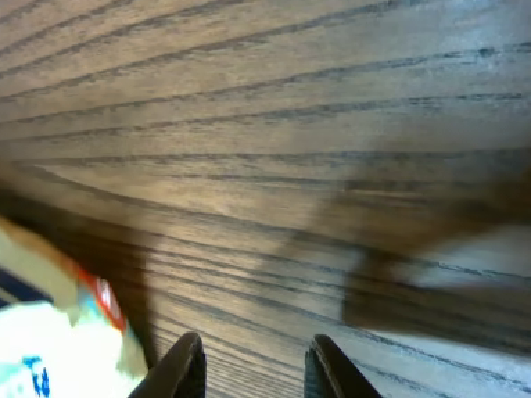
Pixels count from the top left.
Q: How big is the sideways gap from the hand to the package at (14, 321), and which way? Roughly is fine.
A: left by 70 mm
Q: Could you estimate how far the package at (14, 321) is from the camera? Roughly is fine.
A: 132 mm
